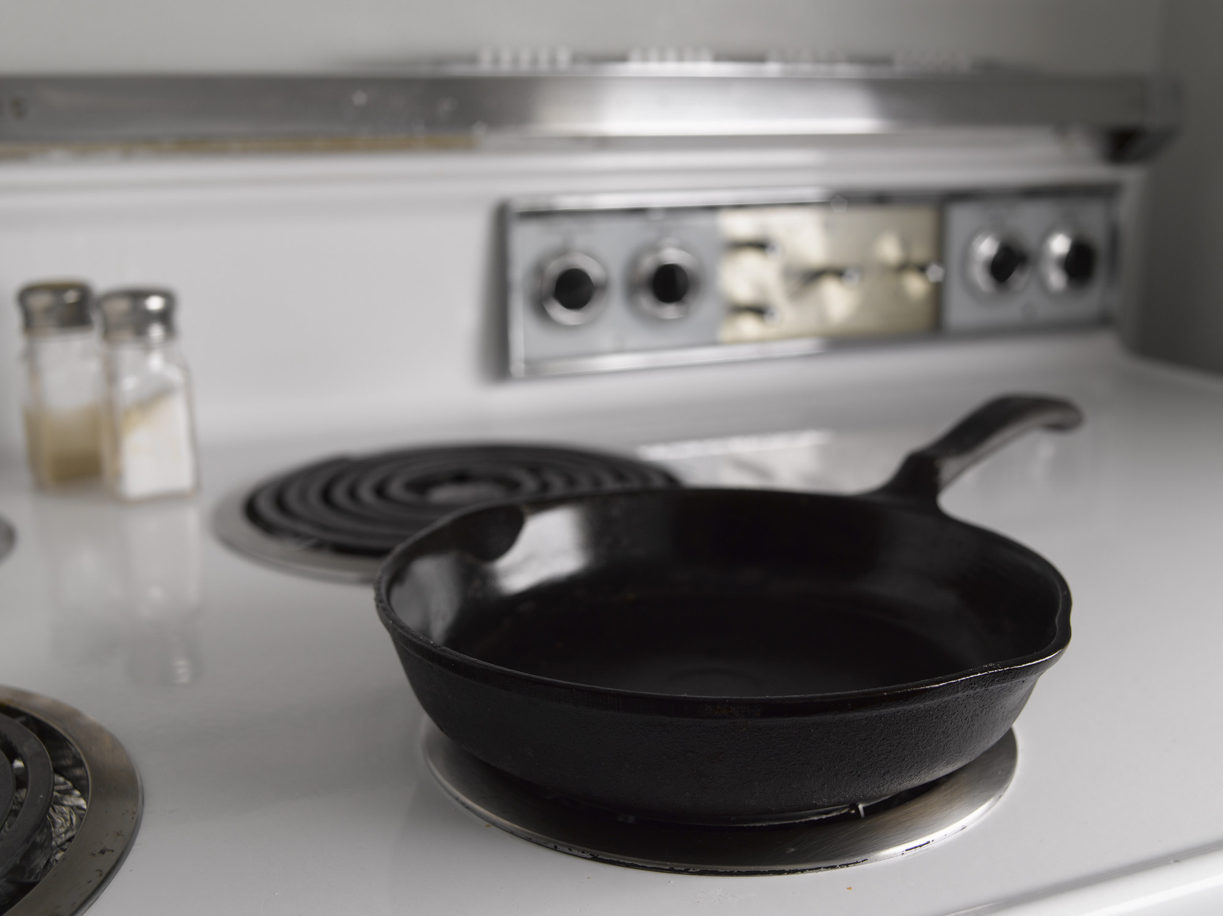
gripper opening for the salt shaker seen at [144, 398]	42 mm
the coil burner element seen at [402, 500]/the cast iron skillet seen at [732, 636] farther from lens	the coil burner element
the metal shaker lid seen at [137, 314] vs the metal drip pan ring seen at [726, 844] nearer	the metal drip pan ring
